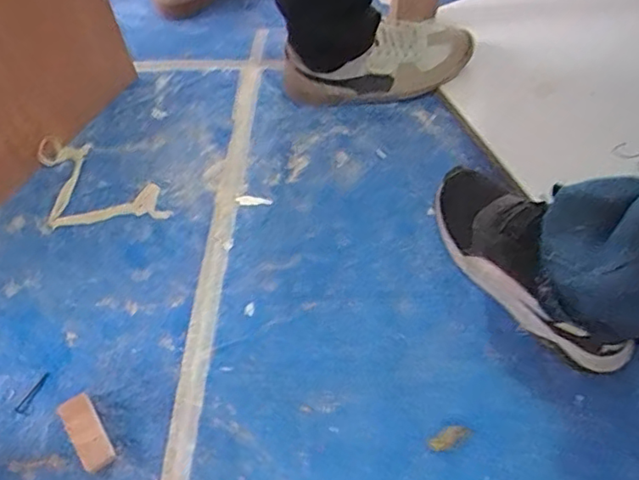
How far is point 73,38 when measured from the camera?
0.724 m

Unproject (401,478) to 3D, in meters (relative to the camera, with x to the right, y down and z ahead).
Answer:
(0.080, 0.230, 0.568)

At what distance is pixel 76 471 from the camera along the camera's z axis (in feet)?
1.916

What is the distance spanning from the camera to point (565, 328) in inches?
22.87

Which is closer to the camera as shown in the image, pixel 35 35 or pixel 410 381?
pixel 410 381

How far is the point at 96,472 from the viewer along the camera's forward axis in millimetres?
582

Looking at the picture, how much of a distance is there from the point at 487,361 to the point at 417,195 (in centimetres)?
21.9

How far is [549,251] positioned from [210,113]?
52.6 cm

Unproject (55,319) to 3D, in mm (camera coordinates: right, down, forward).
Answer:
(-300, 90, 665)

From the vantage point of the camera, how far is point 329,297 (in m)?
0.670

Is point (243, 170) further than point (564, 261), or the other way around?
point (243, 170)

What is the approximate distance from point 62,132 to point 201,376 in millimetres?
404

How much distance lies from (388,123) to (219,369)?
15.44 inches

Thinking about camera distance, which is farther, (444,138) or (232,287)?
(444,138)

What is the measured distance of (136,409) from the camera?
2.004 feet

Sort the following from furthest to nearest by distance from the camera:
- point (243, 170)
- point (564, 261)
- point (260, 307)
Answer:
point (243, 170)
point (260, 307)
point (564, 261)

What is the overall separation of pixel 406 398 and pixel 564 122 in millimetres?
504

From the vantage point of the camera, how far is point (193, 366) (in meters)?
0.638

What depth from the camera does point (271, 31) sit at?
88.9cm

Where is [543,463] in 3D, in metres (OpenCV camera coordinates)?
(0.218, 0.217, 0.572)

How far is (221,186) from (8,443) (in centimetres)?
37.4

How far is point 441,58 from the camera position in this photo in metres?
0.784

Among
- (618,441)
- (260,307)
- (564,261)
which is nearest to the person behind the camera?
(564,261)
